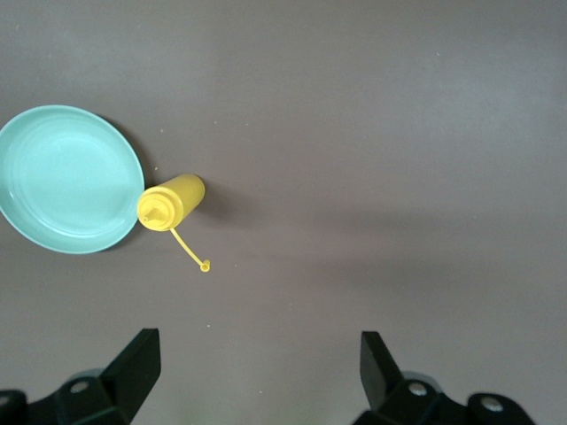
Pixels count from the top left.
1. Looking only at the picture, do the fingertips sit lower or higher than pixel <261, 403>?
higher
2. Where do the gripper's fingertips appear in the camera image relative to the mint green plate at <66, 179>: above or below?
below
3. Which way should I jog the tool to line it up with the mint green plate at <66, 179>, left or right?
left
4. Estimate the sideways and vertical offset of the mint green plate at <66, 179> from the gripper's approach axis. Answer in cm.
28.8 centimetres to the left, 7.2 centimetres up
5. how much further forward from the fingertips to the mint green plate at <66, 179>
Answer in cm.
31.8 centimetres
